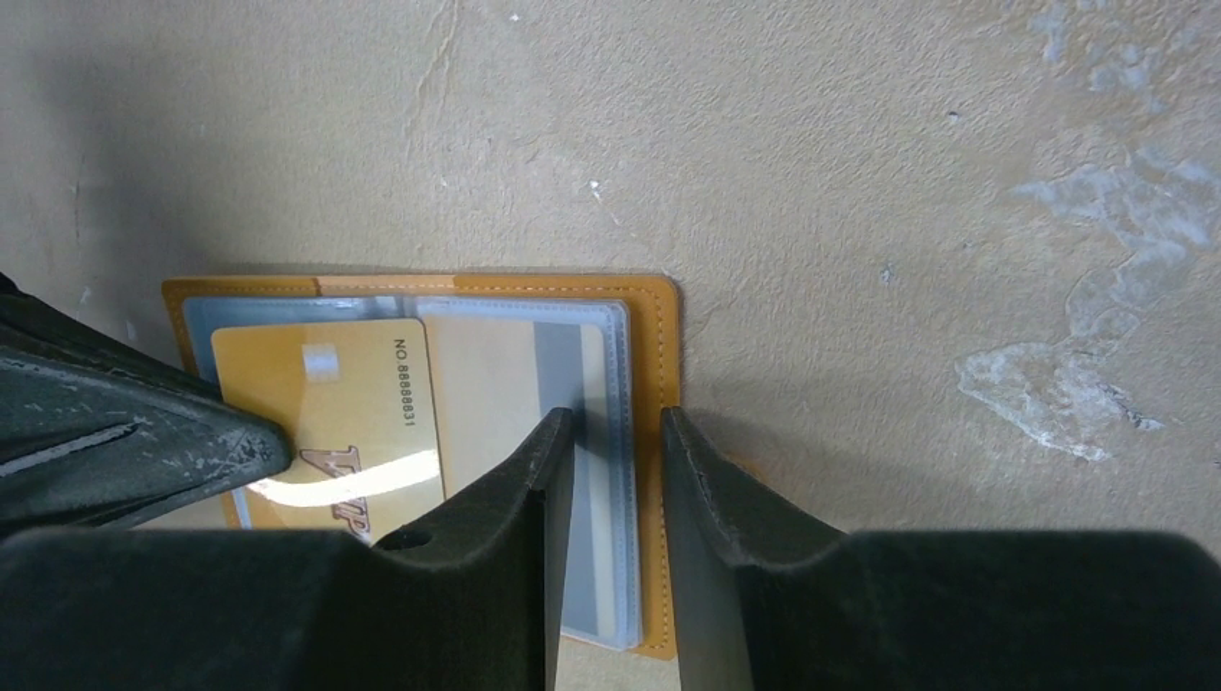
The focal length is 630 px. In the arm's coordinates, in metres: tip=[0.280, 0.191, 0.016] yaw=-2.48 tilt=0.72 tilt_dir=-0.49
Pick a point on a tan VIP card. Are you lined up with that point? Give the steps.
Tan VIP card: at (333, 377)
Going straight down, the gripper lands at: (619, 416)
Gap right in the picture: about -0.076 m
Gap up in the picture: about 0.005 m
Picture right, in the arm's axes = (cos(yaw), sin(yaw)) = (cos(-2.48), sin(-2.48)) = (-0.789, -0.614)
Picture up, in the arm's axes = (-sin(yaw), cos(yaw)) = (0.614, -0.789)
Move = gap right * picture right + gap up * picture up = -0.076 * (-0.789, -0.614) + 0.005 * (0.614, -0.789) = (0.063, 0.043) m
Goal = tip + move = (0.280, 0.191) + (0.063, 0.043) = (0.343, 0.234) m
Length of the move = sqrt(0.063^2 + 0.043^2) = 0.076 m
Lined up (within 0.02 m)? 0.076 >= 0.02, so no
